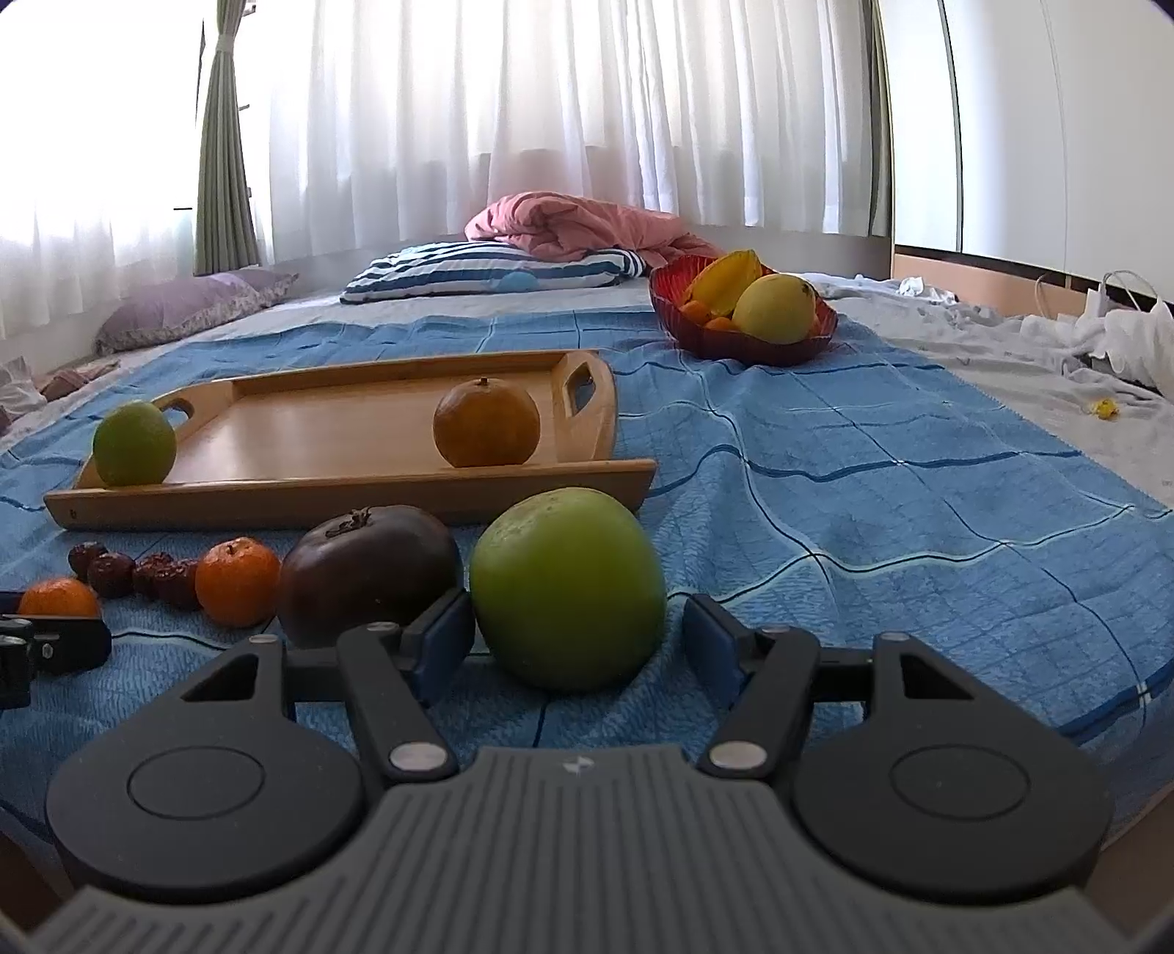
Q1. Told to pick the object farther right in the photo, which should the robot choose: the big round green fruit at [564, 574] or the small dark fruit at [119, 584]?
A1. the big round green fruit

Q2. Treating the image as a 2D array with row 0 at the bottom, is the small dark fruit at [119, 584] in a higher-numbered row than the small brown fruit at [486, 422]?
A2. no

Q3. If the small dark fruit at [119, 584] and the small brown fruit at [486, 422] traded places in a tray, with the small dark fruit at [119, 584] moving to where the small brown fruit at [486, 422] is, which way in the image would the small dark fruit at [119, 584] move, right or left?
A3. right

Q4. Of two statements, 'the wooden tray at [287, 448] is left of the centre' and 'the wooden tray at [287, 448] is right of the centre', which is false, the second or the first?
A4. the second

